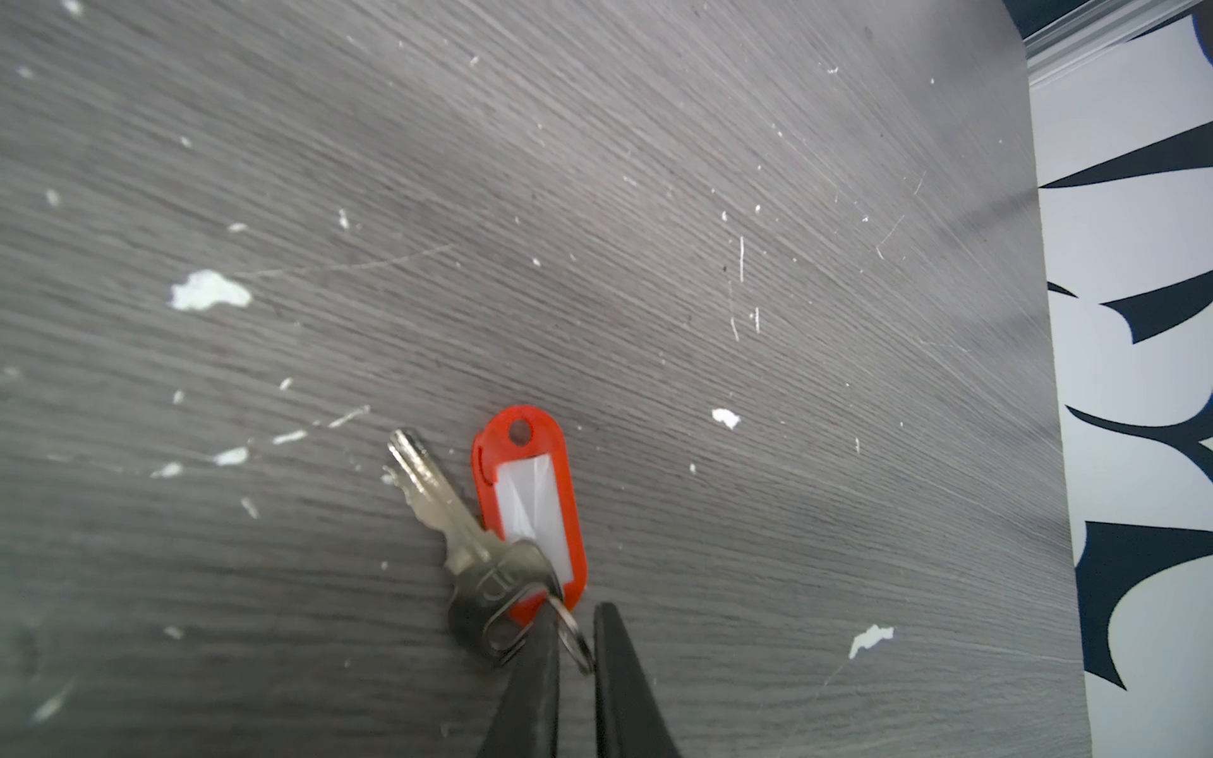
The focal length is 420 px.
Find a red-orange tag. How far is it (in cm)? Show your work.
Location: (520, 464)
Endpoints: (483, 518), (575, 502)
Size in the image = sqrt((575 - 483)^2 + (518 - 502)^2) = 93 px
Real size: about 2.2 cm
Distance = focal length * real size / size in the image = 420 * 2.2 / 93 = 9.9 cm
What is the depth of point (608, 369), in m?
0.12
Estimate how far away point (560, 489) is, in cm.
10.2
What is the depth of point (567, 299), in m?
0.11
